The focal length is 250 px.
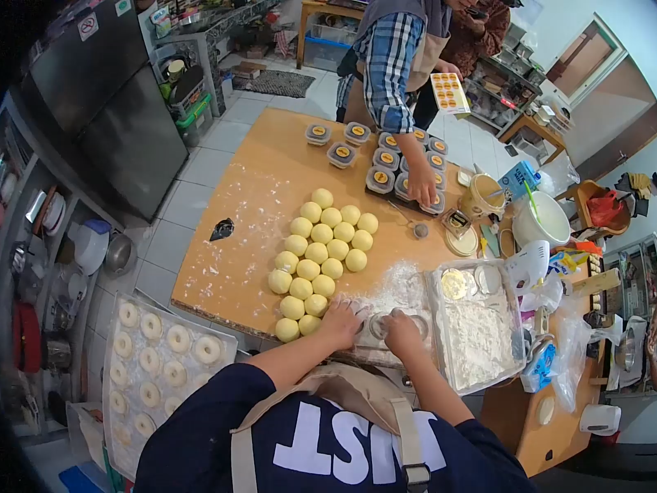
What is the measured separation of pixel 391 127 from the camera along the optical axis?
23.84 inches

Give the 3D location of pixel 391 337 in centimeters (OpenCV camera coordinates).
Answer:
(12.8, 18.8, 48.8)

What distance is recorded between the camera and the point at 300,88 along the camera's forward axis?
73.73 inches

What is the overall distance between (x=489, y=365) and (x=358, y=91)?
0.985 metres

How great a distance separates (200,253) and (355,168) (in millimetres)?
517

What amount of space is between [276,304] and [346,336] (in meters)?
0.196

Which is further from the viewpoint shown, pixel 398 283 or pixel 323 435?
pixel 398 283

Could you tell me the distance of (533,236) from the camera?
0.620m

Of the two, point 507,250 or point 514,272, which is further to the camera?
point 507,250

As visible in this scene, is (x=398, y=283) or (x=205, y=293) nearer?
(x=205, y=293)

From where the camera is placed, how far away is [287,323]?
56.5cm

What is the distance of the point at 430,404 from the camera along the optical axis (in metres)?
0.364

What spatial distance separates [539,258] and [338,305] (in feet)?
1.934

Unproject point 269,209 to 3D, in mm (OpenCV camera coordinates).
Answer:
(-164, -102, 685)

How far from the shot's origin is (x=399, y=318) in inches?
19.53

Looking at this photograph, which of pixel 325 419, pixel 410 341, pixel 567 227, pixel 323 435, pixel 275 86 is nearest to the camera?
pixel 323 435

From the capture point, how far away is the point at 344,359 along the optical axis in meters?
0.567

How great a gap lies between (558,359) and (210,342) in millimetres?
1048

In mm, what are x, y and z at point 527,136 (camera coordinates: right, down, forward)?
(2095, -1244, 1905)

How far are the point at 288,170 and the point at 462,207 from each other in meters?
0.568

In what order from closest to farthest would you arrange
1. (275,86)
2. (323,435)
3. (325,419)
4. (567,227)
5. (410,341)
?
1. (323,435)
2. (325,419)
3. (410,341)
4. (567,227)
5. (275,86)

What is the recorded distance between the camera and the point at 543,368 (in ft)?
1.684

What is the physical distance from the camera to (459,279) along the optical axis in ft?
2.091
